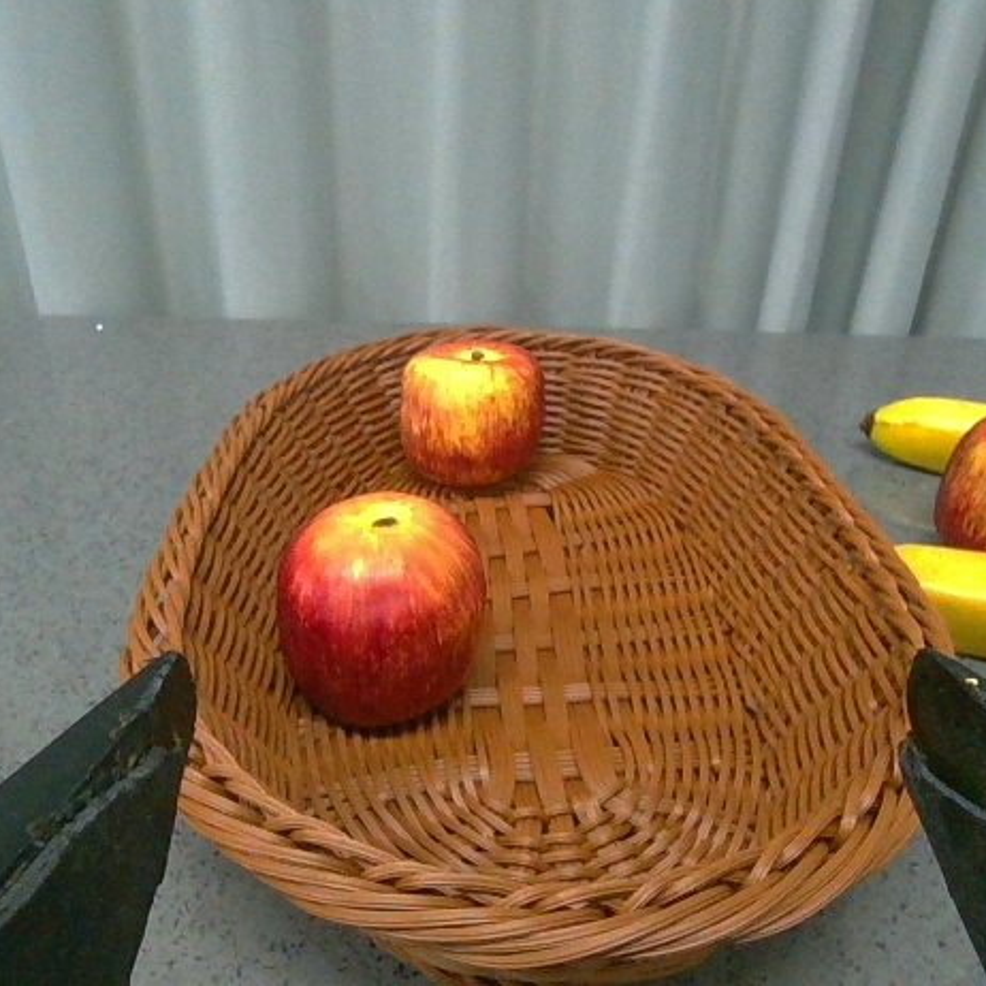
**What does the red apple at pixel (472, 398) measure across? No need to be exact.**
Approx. 7 centimeters

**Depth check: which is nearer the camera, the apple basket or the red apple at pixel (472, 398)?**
The apple basket

